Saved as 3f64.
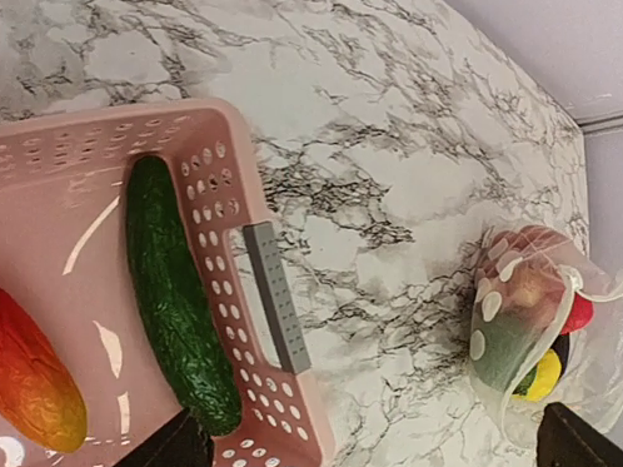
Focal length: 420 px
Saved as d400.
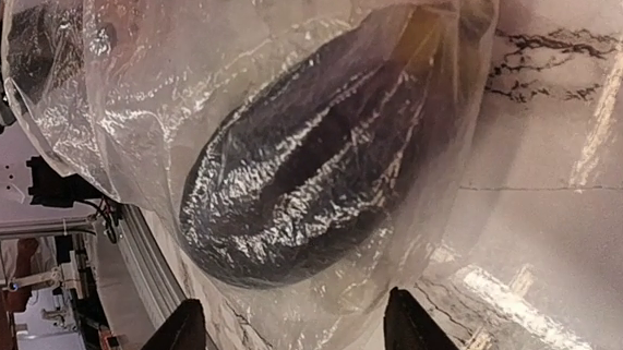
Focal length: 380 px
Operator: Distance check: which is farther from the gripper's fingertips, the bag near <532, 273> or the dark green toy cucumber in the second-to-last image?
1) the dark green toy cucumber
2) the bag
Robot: 2
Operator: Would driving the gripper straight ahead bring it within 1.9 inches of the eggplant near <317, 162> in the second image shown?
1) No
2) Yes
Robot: 2
